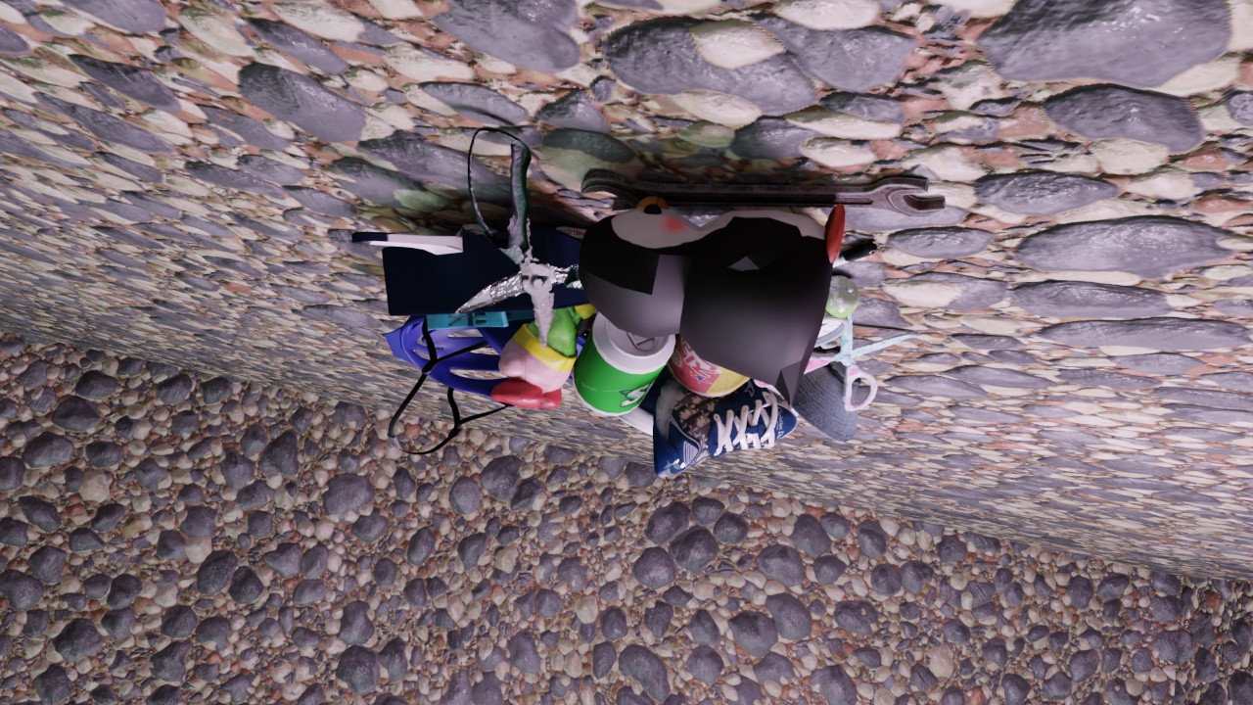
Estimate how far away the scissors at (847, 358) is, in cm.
95.9
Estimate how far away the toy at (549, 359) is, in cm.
98.5
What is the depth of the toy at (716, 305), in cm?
66.4
